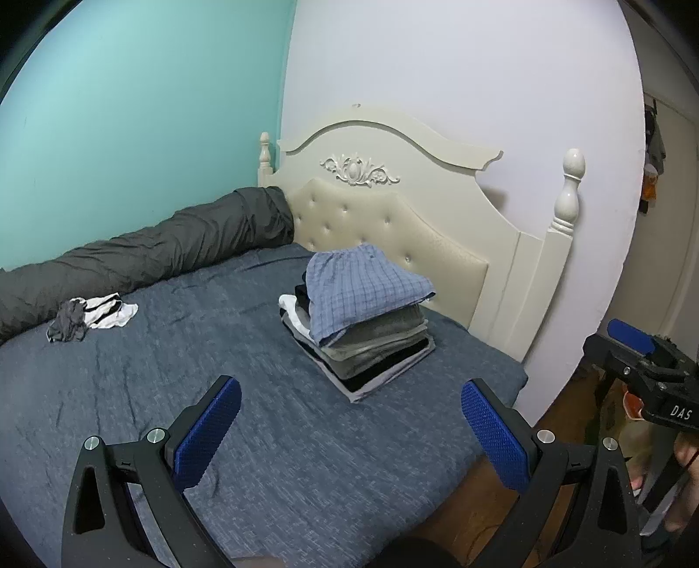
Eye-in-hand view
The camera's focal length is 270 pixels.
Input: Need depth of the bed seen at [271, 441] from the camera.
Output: About 0.432 m.
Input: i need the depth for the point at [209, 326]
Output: It's about 0.707 m away.
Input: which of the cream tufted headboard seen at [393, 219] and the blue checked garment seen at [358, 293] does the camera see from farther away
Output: It would be the cream tufted headboard.
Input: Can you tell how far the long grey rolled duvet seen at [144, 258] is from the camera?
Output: Roughly 0.823 m.
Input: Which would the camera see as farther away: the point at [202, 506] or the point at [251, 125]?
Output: The point at [251, 125], it's more distant.
